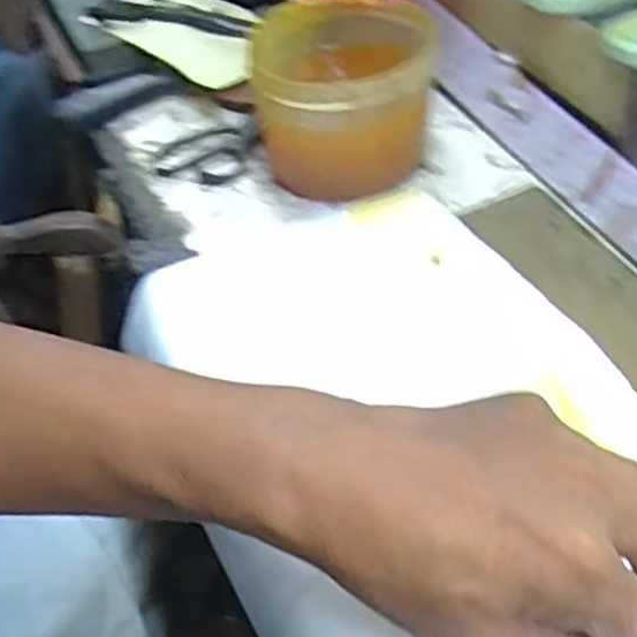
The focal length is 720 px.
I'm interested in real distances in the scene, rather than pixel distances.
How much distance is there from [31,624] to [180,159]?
343mm

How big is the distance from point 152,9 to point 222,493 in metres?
0.537

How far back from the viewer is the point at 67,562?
50.9cm

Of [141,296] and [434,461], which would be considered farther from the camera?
[141,296]

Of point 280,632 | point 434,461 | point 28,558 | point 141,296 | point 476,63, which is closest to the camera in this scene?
point 434,461

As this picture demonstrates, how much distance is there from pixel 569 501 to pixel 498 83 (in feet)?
1.378

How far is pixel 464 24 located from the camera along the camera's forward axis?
22.24 inches

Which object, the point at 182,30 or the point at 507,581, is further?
the point at 182,30

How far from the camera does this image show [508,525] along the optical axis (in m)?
0.203

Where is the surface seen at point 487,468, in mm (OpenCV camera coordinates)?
(53, 47, 217)

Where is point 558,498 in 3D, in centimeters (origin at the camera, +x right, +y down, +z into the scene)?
(7.1, 5.3, 20.4)

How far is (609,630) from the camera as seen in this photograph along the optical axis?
0.650 ft

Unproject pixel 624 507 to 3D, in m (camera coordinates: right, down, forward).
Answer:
(0.096, 0.059, 0.214)

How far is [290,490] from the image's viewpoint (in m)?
0.220

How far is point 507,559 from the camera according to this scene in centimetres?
19.9

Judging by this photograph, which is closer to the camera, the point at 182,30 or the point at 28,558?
the point at 28,558

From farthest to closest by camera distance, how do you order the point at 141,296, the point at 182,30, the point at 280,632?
the point at 182,30 → the point at 141,296 → the point at 280,632

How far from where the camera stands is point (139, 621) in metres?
0.549

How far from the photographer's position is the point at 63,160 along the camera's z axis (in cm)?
107.6

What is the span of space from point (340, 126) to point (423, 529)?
314mm

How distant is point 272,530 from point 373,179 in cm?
36.2

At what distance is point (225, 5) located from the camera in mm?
671

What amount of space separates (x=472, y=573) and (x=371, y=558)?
31 mm
